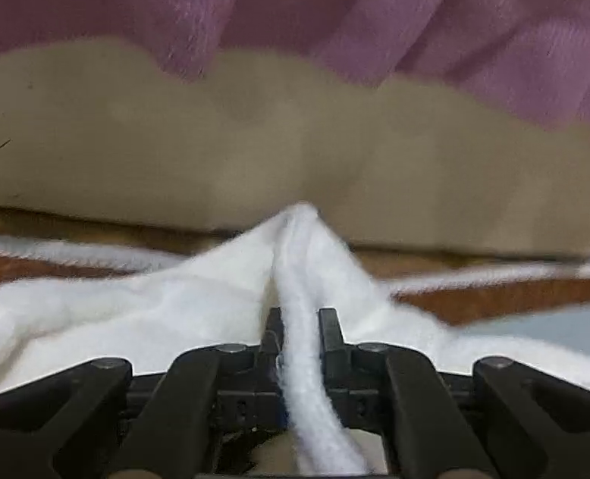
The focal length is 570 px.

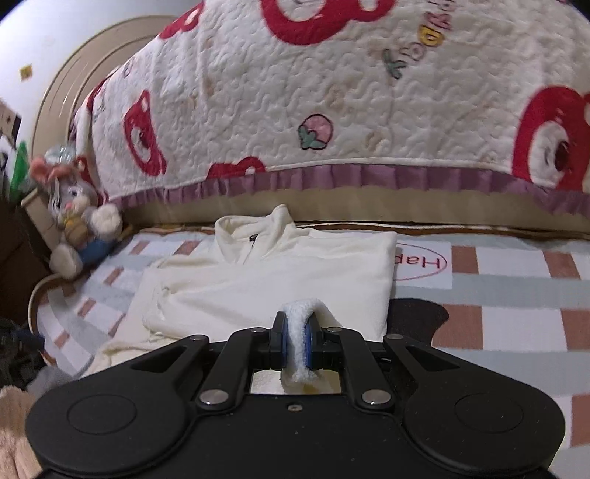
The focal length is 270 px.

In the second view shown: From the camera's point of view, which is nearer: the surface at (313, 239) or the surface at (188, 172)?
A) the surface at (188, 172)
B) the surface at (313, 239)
B
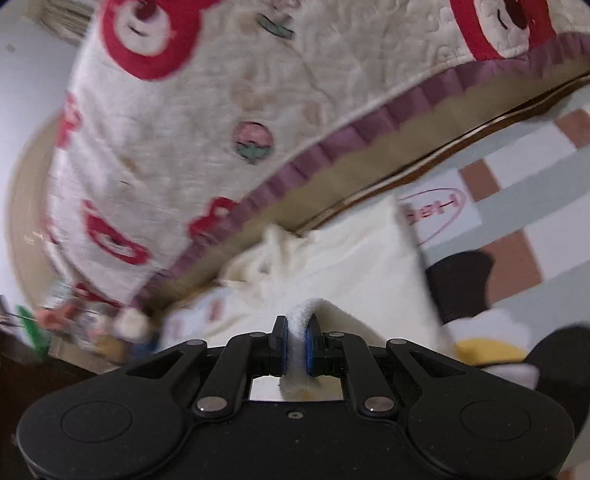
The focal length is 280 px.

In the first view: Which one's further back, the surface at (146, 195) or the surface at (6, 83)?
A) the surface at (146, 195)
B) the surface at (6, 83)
A
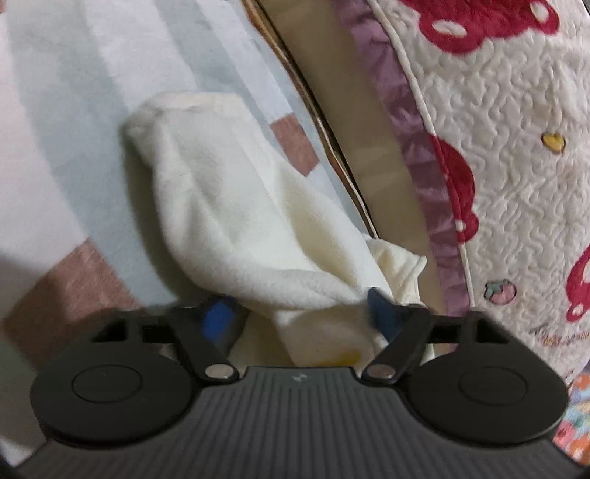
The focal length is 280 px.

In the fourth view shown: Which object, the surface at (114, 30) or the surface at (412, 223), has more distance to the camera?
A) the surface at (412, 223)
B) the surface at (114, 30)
A
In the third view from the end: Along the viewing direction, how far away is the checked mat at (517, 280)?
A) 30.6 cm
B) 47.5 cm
A
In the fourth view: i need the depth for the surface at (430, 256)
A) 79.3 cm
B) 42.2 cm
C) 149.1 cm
B
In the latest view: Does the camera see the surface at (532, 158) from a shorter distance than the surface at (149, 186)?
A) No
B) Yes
A
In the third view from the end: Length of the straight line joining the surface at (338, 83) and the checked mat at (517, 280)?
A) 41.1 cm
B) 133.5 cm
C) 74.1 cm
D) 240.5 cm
A
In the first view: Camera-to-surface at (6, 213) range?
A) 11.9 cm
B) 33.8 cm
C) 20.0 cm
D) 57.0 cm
C
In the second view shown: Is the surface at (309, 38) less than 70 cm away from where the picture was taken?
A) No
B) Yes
B
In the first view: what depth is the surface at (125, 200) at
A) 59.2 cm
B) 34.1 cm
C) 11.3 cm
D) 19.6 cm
D
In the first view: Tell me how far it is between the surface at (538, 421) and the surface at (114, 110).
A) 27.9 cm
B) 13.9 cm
B
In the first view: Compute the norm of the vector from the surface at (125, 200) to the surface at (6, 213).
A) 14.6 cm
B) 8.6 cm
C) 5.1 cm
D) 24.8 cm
C
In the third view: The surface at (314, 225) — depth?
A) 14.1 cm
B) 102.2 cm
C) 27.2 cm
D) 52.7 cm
D
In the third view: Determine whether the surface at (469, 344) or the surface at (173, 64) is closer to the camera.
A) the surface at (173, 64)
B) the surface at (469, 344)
B
